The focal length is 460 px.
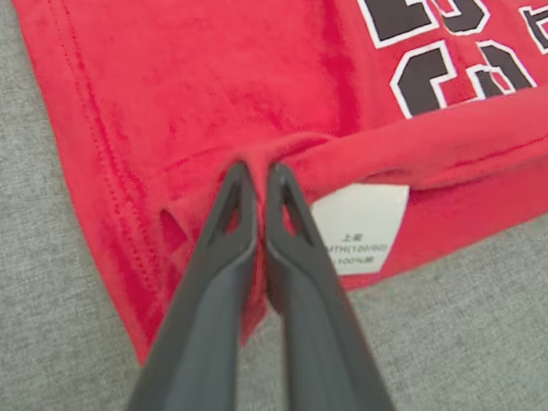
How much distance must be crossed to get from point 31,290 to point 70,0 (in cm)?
10.7

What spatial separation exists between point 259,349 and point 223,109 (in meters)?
0.084

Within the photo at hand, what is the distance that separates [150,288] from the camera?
14.0 cm

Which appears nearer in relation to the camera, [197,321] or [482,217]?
[197,321]

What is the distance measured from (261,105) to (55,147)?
2.95 inches

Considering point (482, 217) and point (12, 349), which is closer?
point (12, 349)

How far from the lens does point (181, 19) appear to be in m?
0.173

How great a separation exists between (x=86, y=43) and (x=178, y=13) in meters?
0.039

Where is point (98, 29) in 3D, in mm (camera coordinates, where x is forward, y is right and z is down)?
(159, -65, -66)

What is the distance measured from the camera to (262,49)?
17.9 cm

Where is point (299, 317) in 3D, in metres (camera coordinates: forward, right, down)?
(0.073, 0.004, 0.017)

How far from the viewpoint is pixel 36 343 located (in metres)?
0.130

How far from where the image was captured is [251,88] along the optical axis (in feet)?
0.562

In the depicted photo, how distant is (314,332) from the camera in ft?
0.231

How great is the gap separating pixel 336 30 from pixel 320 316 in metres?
0.150

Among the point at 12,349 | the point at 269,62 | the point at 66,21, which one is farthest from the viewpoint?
the point at 269,62

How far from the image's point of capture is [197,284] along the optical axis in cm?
7.4

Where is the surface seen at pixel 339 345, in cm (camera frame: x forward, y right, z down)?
(6.8, 0.9, 2.0)

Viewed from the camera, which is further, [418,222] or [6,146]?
[418,222]

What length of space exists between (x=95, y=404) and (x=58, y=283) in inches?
1.43

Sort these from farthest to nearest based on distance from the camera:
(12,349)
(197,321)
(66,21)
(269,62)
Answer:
(269,62) → (66,21) → (12,349) → (197,321)

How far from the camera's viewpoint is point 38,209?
0.138m

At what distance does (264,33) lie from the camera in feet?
0.599
